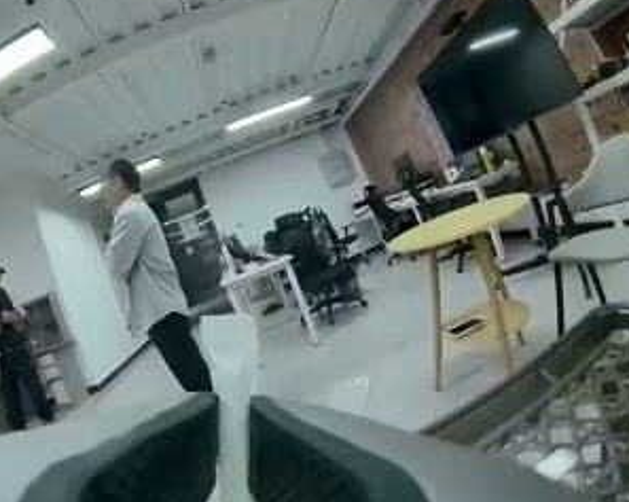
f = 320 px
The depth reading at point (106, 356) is 11 ft.
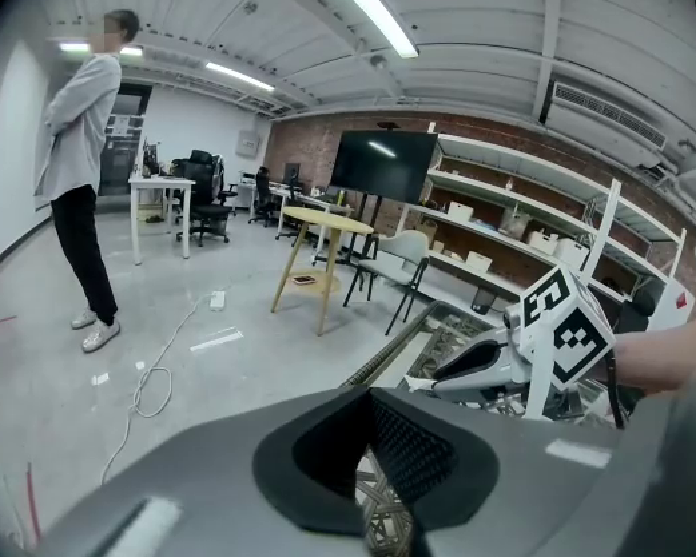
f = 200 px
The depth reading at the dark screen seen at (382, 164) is 6 ft.
